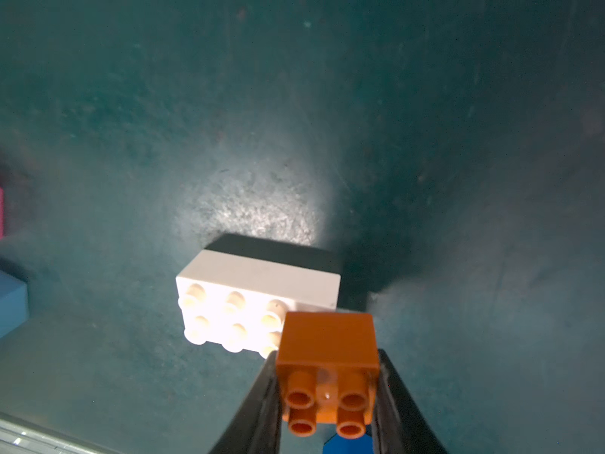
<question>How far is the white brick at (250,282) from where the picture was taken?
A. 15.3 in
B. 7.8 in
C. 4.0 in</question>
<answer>C</answer>
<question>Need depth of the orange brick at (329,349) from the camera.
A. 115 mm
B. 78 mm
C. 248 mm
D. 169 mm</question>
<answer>B</answer>
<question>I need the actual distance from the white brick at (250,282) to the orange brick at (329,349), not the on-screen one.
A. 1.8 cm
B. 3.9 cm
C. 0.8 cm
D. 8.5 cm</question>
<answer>B</answer>
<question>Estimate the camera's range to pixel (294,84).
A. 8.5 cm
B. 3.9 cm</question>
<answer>A</answer>
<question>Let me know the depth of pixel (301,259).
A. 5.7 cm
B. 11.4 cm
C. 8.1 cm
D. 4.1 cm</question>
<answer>B</answer>
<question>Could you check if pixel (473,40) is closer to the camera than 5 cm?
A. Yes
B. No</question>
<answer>B</answer>
